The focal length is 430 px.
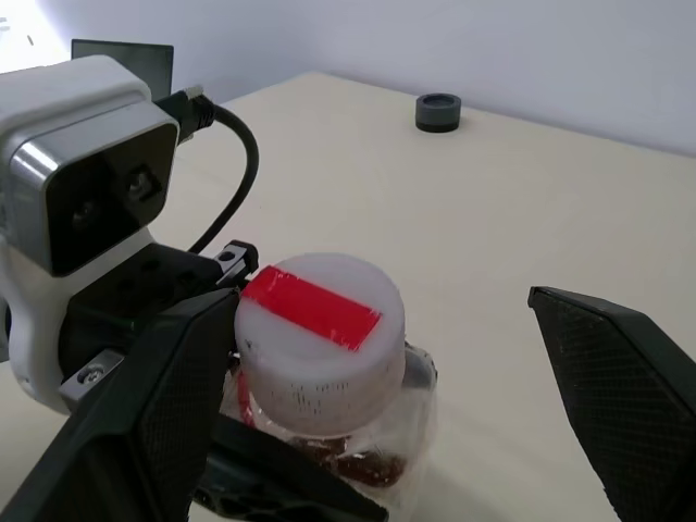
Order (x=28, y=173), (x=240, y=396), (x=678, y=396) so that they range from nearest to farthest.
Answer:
(x=678, y=396) → (x=28, y=173) → (x=240, y=396)

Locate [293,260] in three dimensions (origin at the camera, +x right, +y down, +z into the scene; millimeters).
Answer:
(-14, 0, 119)

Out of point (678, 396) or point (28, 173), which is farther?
point (28, 173)

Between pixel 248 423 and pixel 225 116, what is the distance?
0.111 m

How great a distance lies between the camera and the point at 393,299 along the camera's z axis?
110mm

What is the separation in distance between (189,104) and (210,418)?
103 millimetres

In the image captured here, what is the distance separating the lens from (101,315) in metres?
0.124

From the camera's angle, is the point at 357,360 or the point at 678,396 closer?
the point at 678,396

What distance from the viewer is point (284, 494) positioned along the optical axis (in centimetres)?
9.8

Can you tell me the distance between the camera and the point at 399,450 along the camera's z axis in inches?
4.65

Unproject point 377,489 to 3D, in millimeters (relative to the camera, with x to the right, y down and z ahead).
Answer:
(9, 61, 113)

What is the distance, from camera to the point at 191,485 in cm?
7.0

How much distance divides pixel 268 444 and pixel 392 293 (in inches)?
1.90

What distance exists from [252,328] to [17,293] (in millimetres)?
71

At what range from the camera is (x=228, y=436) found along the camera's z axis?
0.102 m

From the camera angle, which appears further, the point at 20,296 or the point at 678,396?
the point at 20,296

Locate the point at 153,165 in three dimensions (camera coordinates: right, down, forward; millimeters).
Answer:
(-52, -27, 118)

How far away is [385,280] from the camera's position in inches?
4.53

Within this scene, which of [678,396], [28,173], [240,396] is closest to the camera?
[678,396]

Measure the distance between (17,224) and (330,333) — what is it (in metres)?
0.077

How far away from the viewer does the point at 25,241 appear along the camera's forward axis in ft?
0.334

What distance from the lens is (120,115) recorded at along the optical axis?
104 millimetres

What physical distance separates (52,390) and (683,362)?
154 millimetres
